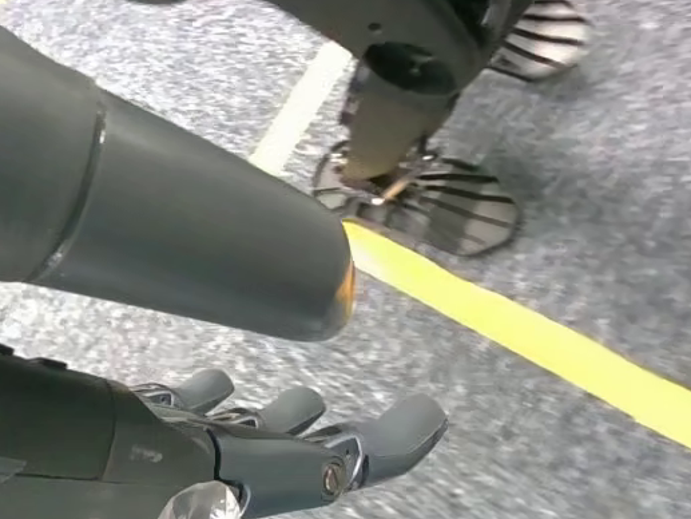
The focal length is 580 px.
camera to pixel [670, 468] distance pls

23.5 centimetres

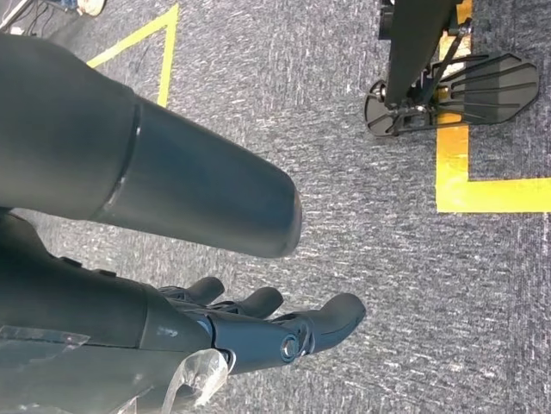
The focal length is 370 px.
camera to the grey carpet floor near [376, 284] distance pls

26.9 centimetres

